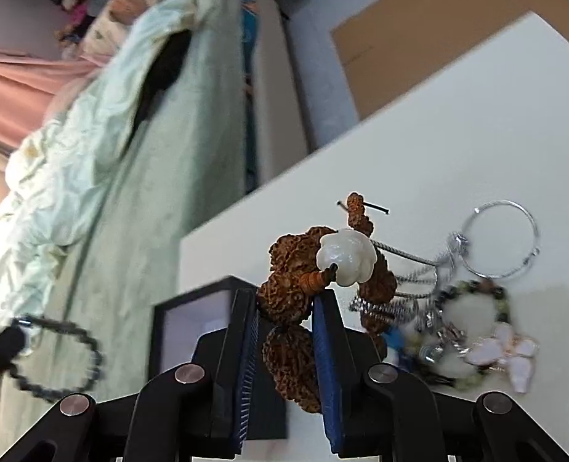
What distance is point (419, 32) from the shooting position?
93.1 cm

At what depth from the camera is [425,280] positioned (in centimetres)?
22.5

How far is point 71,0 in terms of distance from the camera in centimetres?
190.7

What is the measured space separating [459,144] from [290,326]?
0.635 ft

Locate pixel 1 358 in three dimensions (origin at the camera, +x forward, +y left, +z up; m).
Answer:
(0.164, 0.161, -0.077)

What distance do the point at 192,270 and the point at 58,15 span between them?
8.524 ft

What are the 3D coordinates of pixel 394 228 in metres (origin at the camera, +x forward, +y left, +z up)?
(0.256, -0.076, 0.001)

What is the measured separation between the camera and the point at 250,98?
32.26 inches

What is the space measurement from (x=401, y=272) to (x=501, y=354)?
0.288 ft

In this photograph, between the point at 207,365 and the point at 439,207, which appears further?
the point at 439,207

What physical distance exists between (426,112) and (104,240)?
595 mm

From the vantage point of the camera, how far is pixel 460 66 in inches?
10.17

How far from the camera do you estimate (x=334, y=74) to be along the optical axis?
3.687 feet

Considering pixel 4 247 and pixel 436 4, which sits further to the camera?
pixel 4 247

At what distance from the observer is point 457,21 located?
2.770 ft

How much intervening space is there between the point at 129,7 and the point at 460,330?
1867mm

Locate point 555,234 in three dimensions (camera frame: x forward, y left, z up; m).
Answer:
(0.173, -0.152, -0.005)

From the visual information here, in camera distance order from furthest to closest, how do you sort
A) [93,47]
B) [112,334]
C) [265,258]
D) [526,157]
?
[93,47], [112,334], [265,258], [526,157]

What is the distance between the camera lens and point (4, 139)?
189.8 centimetres

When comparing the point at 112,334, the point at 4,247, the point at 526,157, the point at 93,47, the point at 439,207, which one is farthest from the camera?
the point at 93,47

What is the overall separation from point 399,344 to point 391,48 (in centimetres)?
100.7

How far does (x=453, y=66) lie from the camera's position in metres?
0.263

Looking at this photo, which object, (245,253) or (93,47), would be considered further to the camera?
(93,47)
